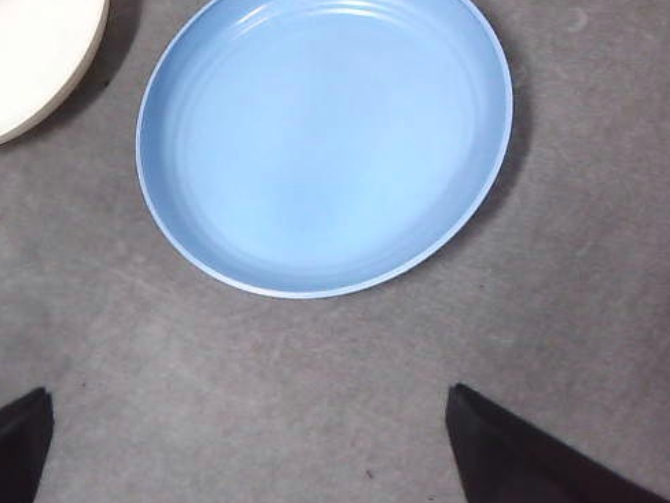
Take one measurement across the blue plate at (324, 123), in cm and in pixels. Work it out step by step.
Physical size ≈ 19.8 cm
Edge pixels: (137, 125), (511, 125)
Size in the image = 511 - 137 = 374 px
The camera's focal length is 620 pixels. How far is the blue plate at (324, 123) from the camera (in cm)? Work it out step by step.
Distance = focal length · physical size / size in the image = 620 · 19.8 / 374 = 32.8 cm
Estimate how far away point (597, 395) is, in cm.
28.0
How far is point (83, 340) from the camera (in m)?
0.357
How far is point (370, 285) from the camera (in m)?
0.302
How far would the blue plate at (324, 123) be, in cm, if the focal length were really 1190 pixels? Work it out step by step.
Distance = focal length · physical size / size in the image = 1190 · 19.8 / 374 = 63.0 cm
